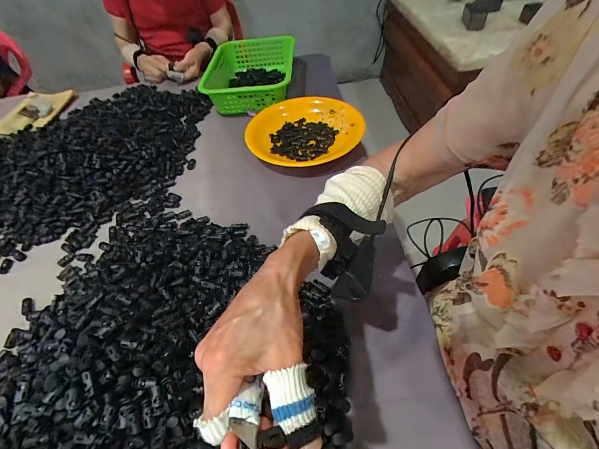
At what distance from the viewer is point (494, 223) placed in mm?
257

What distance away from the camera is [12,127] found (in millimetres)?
777

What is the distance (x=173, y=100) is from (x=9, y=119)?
1.410 ft

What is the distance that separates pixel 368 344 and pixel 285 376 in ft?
0.711

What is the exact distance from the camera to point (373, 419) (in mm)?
328

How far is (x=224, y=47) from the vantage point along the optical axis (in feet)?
2.894

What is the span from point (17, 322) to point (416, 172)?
23.33 inches

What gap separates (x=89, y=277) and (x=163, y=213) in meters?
0.164

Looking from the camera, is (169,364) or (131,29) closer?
(169,364)

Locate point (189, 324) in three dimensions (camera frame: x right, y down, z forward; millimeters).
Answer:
(-144, 131, 391)

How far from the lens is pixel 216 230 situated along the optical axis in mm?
496

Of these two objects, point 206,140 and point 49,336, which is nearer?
point 49,336

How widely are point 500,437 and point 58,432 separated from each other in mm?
443

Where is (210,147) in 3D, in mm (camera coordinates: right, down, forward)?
(-202, -174, 673)

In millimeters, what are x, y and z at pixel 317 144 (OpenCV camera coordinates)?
(39, -171, 640)

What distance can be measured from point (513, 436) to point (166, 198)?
600 mm

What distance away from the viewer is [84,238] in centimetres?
53.1

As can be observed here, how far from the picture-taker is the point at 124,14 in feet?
3.335

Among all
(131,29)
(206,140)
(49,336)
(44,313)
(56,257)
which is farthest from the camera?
(131,29)

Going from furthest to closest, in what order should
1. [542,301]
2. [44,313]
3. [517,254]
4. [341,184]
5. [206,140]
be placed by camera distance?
[206,140] → [44,313] → [341,184] → [517,254] → [542,301]

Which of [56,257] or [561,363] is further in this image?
[56,257]

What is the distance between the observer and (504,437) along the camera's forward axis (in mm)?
279

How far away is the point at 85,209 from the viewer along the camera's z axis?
0.566 meters
